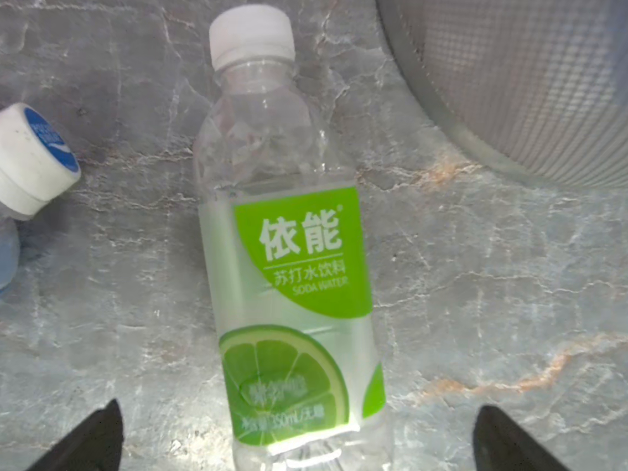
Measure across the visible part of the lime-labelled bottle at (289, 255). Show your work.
Actual size ≈ 5.2 cm
Edge pixels: (207, 267), (363, 245)
Size in pixels = √((363 − 207)² + (267 − 245)²) = 158 px
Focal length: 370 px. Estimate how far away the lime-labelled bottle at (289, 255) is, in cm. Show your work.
Depth = focal length × actual size / size in pixels = 370 × 5.2 / 158 = 12.2 cm
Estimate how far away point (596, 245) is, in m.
0.199
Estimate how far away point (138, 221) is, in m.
0.166
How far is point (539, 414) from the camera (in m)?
0.193
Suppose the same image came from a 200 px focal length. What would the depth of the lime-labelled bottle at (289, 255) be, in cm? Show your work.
Depth = focal length × actual size / size in pixels = 200 × 5.2 / 158 = 6.6 cm
